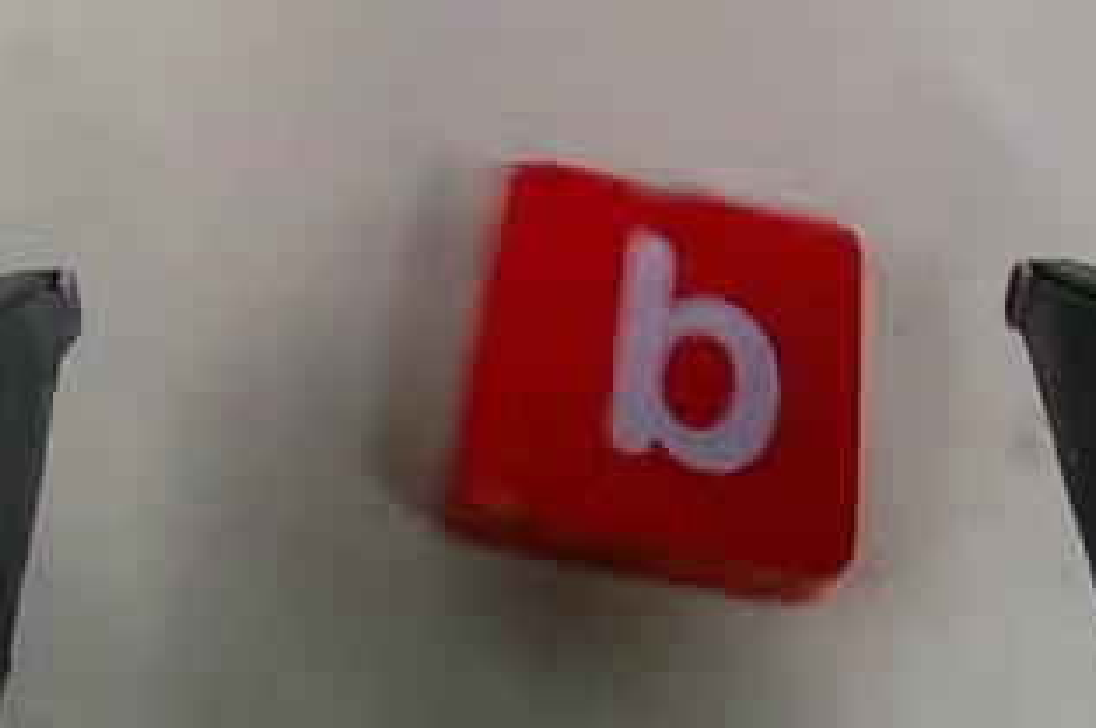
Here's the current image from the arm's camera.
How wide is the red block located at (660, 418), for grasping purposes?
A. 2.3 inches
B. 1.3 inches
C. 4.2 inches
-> B
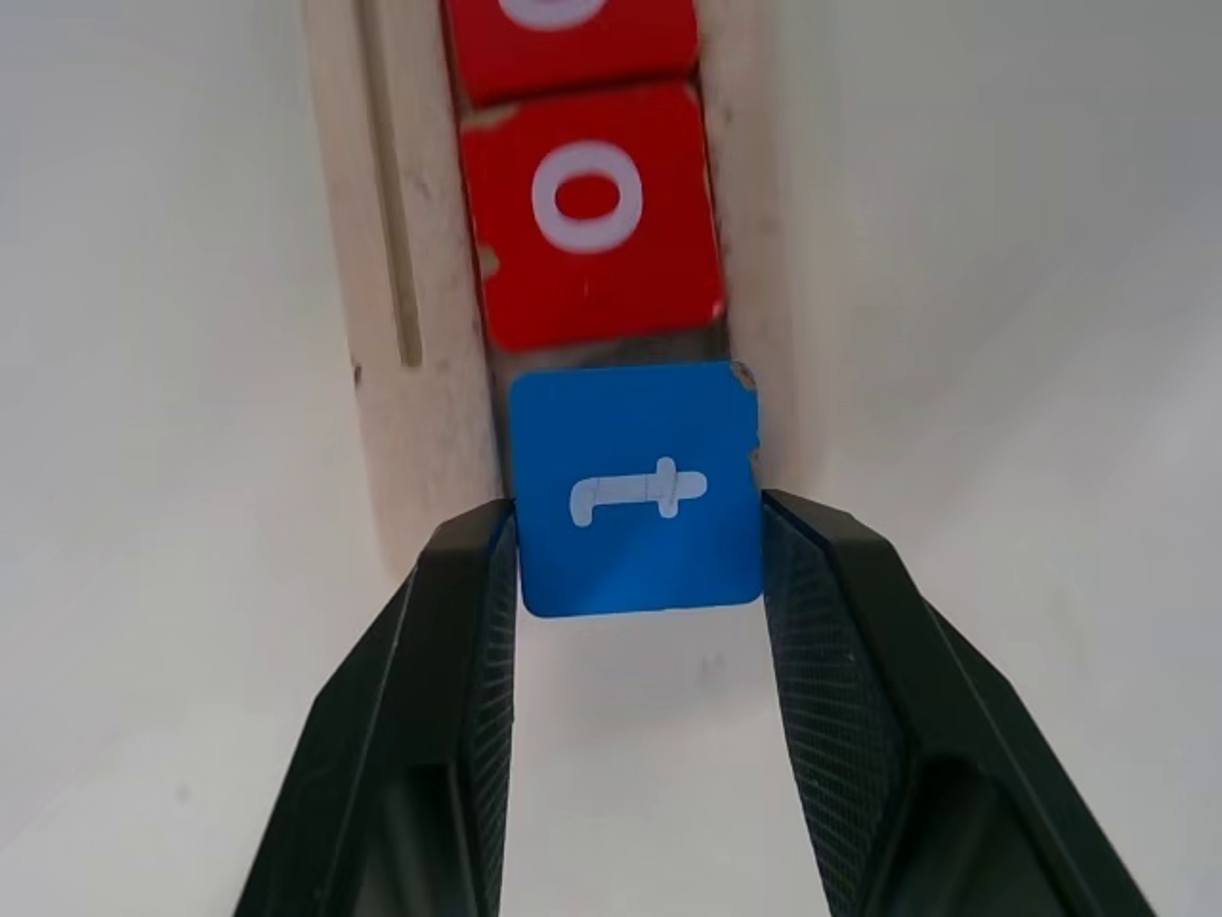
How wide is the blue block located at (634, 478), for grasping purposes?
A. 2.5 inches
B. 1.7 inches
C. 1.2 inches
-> C
